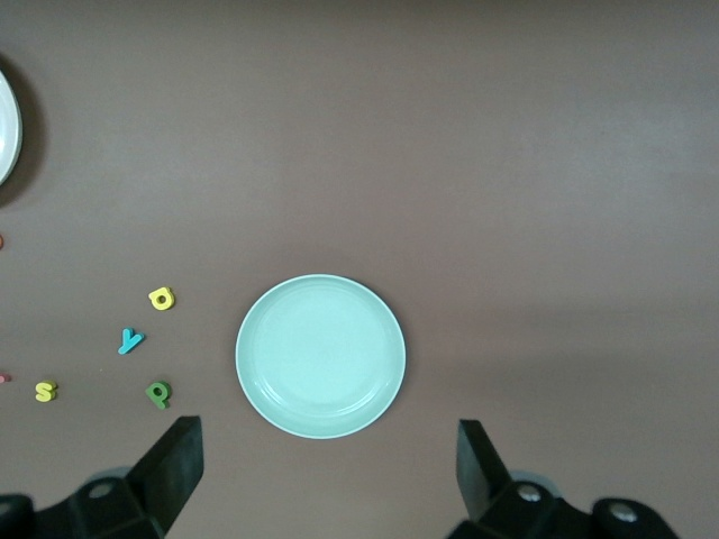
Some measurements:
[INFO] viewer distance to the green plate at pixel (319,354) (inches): 21
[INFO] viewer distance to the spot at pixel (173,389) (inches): 21
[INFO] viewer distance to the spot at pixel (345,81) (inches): 20
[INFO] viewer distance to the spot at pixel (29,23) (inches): 19
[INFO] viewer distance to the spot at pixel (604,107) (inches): 20
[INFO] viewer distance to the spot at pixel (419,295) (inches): 21
